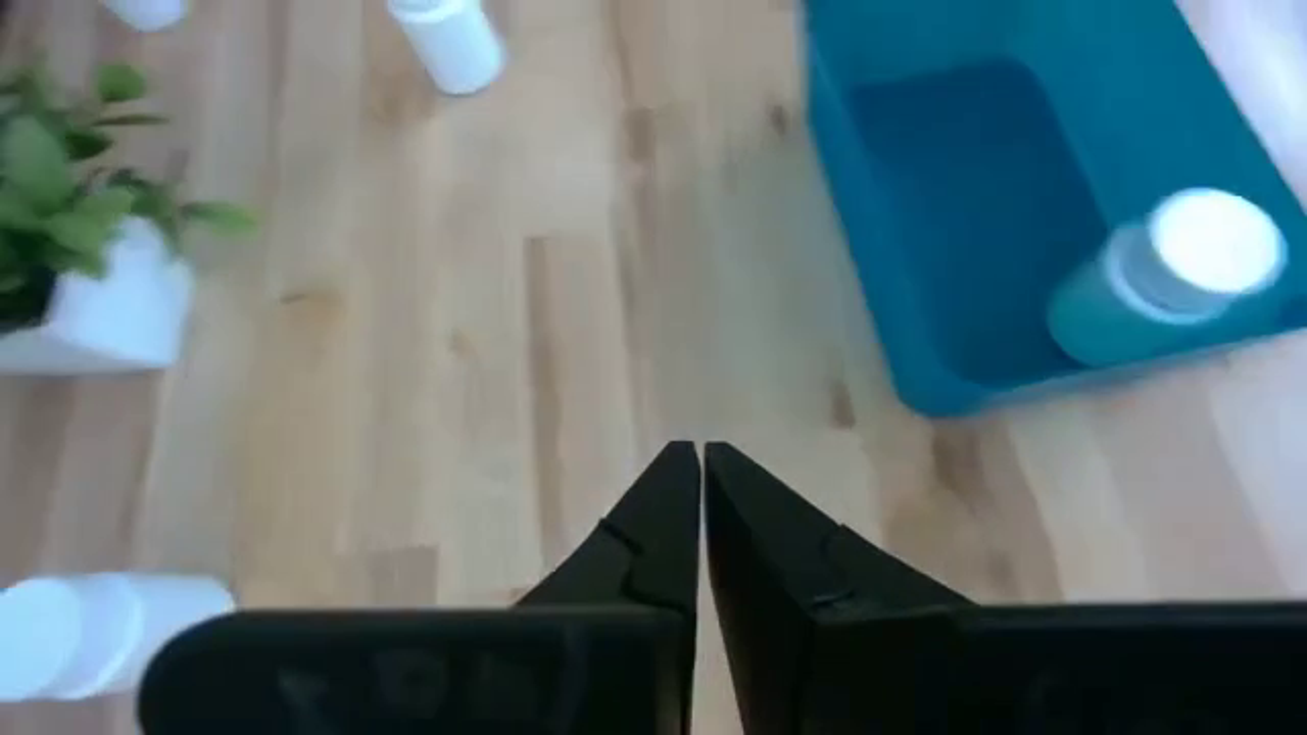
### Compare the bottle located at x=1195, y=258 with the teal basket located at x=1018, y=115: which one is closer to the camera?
the bottle

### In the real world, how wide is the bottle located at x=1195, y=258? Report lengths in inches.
1.5in wide.

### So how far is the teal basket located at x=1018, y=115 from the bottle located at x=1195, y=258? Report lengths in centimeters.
~13.3cm

